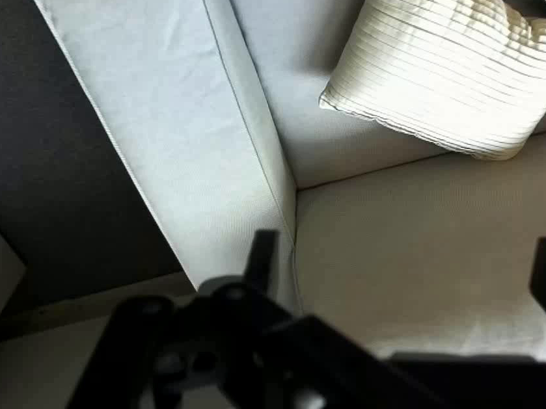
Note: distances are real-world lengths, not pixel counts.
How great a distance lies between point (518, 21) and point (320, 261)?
0.516 m

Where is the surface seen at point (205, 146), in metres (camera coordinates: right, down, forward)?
(-0.115, -0.101, 0.842)

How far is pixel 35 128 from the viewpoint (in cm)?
136.1

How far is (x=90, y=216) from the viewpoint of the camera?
1530mm

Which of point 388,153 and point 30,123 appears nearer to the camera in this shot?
point 388,153

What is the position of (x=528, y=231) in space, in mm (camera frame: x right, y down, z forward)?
(424, 45, 764)

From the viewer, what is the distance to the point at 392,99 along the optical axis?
76.1 cm

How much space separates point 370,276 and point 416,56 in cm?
36.6

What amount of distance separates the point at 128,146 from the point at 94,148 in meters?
0.609

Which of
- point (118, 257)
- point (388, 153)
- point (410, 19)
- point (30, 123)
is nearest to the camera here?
point (410, 19)

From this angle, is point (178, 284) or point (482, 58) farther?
point (178, 284)

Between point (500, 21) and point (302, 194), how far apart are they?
0.495m

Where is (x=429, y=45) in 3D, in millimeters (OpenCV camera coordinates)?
(233, -237, 698)

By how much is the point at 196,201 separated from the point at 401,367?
2.770 ft

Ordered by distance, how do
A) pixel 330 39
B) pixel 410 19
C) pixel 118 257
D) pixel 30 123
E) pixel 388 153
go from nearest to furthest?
pixel 410 19
pixel 330 39
pixel 388 153
pixel 30 123
pixel 118 257

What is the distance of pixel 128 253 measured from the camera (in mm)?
1621

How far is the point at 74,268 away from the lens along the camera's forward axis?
1652mm

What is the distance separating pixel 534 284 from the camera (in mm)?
151

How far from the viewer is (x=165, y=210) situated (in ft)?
3.078

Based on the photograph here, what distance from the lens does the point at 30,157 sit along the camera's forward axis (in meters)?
1.410

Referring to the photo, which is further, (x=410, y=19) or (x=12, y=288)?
(x=12, y=288)

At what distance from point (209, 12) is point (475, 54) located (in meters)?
0.405

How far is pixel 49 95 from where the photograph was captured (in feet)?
4.293
